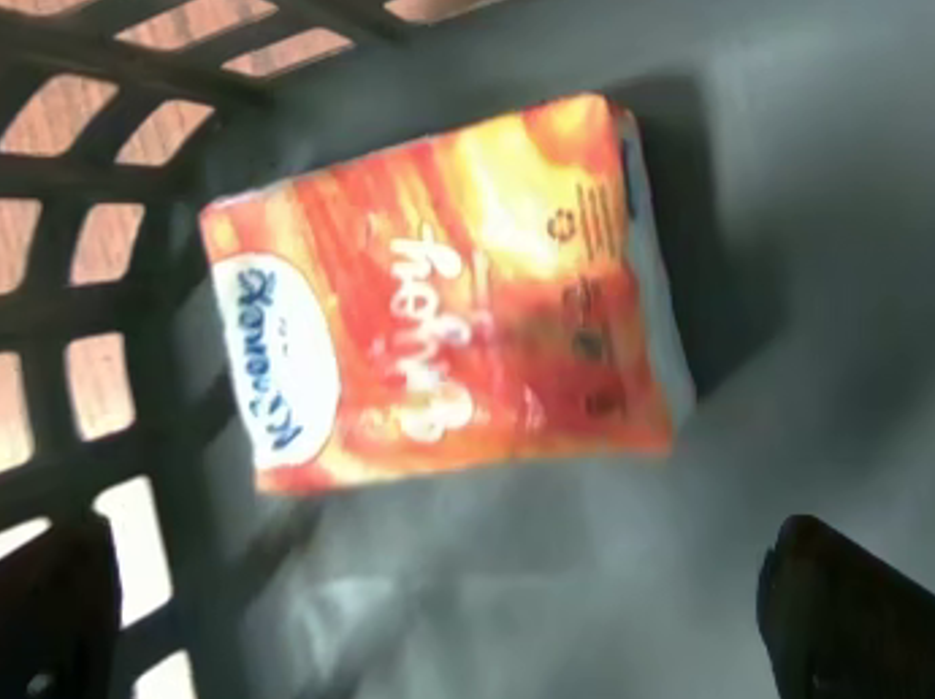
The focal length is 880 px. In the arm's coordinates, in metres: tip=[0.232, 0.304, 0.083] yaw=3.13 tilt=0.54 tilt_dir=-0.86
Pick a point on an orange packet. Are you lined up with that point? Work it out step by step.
Orange packet: pixel (451, 293)
Going straight down, the gripper lands at: (520, 469)
Gap right in the picture ≈ -0.010 m
Gap up in the picture ≈ 0.025 m
Picture right, in the arm's axes = (cos(yaw), sin(yaw)) = (cos(3.13), sin(3.13)) = (-1.000, 0.012)
Picture up, in the arm's axes = (-sin(yaw), cos(yaw)) = (-0.012, -1.000)
Move = gap right × picture right + gap up × picture up = -0.010 × (-1.000, 0.012) + 0.025 × (-0.012, -1.000) = (0.010, -0.025) m
Goal = tip + move = (0.232, 0.304) + (0.010, -0.025) = (0.242, 0.279) m
Length of the move = √(0.010² + (-0.025)²) = 0.027 m
Lined up (within 0.02 m)? 0.027 ≥ 0.02, so no
